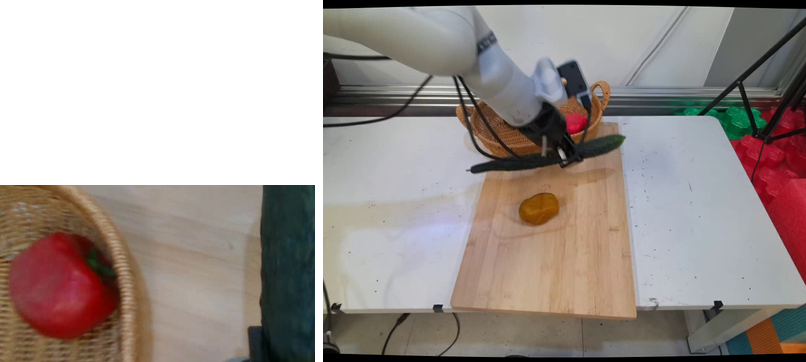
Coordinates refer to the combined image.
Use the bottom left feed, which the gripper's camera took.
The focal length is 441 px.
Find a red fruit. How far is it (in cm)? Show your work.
Location: (58, 286)
Edges: (31, 245), (93, 327)
Size in the image = √((93 - 31)² + (327 - 245)²) = 103 px
Real size ≈ 7.1 cm
Distance = focal length · real size / size in the image = 441 · 7.1 / 103 = 30.4 cm
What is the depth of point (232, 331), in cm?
33.7
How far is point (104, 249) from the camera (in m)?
0.33
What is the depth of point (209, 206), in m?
0.37
